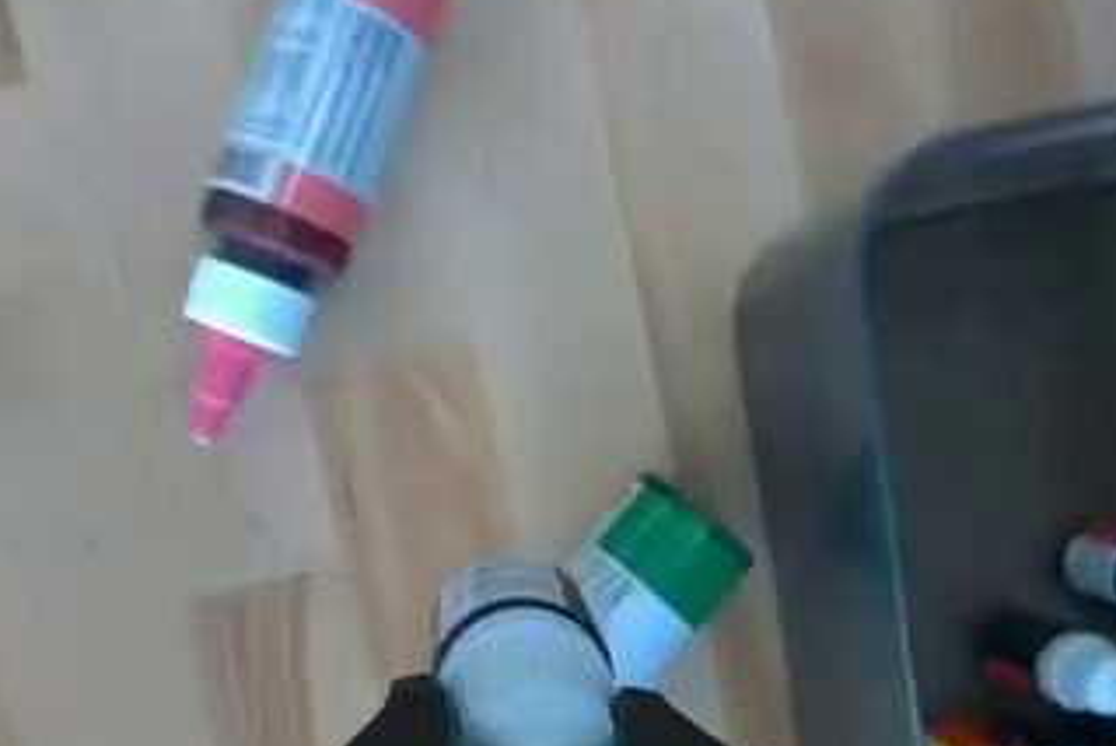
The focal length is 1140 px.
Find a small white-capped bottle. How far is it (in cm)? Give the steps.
Position in the image: (526, 670)
Opposite edges: (452, 710), (614, 683)
Apparent size = √((614 - 452)² + (710 - 683)²) = 164 px
True size ≈ 1.6 cm
Distance from the camera = focal length · true size / apparent size = 1140 · 1.6 / 164 = 11.1 cm
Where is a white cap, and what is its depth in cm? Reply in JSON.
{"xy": [1093, 681], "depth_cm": 26.3}
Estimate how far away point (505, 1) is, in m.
0.270
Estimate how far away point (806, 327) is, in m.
0.242
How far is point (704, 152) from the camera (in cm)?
28.0
